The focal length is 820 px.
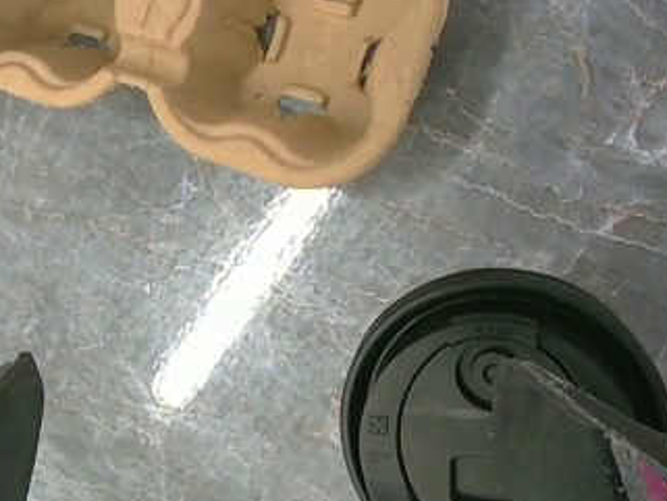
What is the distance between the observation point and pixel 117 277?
362 mm

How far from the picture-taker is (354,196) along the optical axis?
1.073ft

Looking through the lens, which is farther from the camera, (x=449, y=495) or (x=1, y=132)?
(x=1, y=132)

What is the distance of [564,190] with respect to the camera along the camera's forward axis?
303 millimetres

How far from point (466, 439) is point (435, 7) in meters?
0.142

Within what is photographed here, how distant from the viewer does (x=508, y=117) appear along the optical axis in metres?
0.308

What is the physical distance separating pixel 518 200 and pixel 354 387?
11.8cm

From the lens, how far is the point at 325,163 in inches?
11.25

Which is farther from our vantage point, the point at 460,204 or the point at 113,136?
the point at 113,136

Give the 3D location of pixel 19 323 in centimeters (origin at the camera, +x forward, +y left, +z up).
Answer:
(37.9, 15.1, -3.5)

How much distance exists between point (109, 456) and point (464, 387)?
0.712 ft

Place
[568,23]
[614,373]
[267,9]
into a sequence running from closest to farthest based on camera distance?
1. [614,373]
2. [568,23]
3. [267,9]

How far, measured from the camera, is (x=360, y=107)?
321 mm

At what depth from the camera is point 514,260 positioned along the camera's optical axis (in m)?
0.309

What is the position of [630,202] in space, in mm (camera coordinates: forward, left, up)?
(296, -105, 17)

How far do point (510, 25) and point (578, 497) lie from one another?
0.229 metres

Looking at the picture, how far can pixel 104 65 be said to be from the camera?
33.6 cm

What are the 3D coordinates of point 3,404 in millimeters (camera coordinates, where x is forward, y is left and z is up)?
(126, 53, -25)

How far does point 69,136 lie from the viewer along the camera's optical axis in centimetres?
36.7

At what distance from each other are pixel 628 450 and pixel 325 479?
24.7 centimetres

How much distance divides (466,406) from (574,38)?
157 millimetres

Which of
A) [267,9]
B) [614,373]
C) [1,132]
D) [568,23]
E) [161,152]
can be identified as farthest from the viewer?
[1,132]
